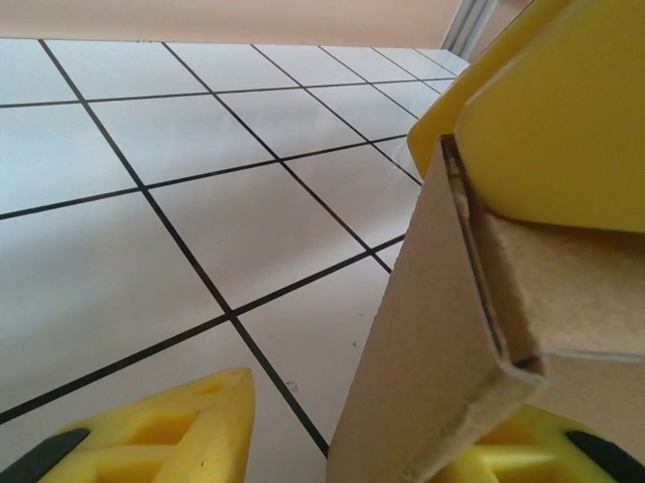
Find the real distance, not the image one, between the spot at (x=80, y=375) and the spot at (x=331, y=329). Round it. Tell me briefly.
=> roughly 4 in
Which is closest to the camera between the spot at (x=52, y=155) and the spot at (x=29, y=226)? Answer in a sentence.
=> The spot at (x=29, y=226) is in front.
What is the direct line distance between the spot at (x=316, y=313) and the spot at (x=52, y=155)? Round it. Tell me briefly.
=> Roughly 7 in.
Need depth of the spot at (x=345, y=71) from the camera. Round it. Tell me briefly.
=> Estimated at 18 in.
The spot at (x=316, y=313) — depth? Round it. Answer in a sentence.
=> It's about 8 in away.
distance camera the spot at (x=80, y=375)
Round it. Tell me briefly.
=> Looks like 6 in.
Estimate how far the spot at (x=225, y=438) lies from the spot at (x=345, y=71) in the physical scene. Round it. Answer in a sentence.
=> I get 18 in.
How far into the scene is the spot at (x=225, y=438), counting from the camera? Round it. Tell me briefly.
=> Roughly 3 in from the viewpoint.
